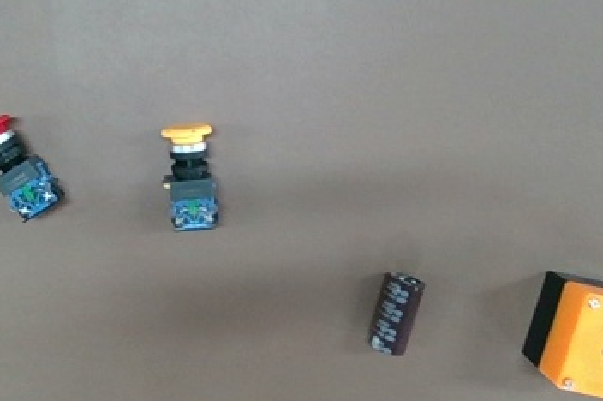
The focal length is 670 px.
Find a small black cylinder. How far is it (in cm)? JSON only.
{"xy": [400, 297], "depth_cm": 52.4}
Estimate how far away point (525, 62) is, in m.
0.51
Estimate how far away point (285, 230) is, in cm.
54.0
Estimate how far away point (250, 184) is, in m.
0.53
